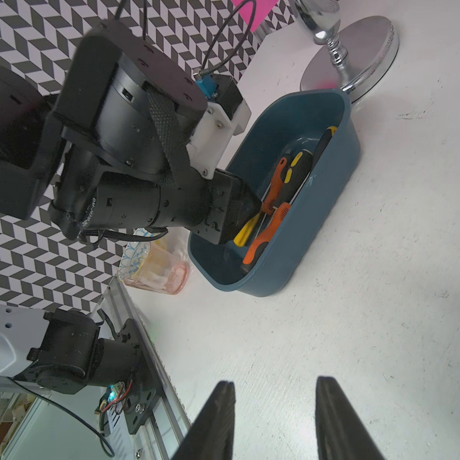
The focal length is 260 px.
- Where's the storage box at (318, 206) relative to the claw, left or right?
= right
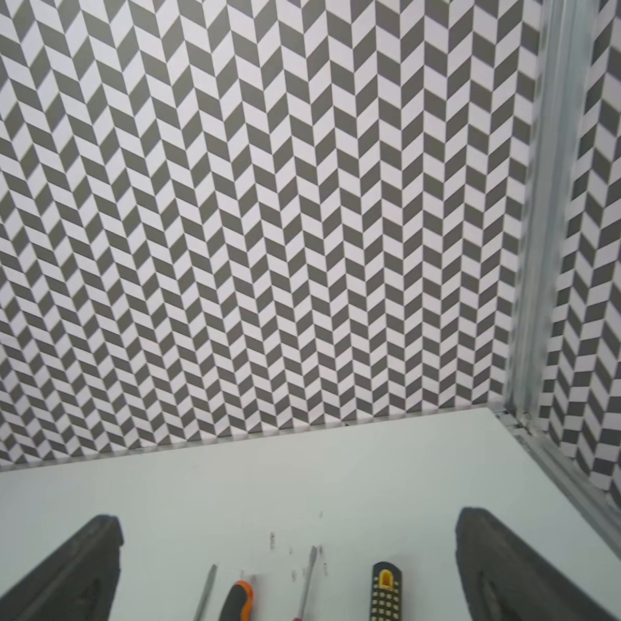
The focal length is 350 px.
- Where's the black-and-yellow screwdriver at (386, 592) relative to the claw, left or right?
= right
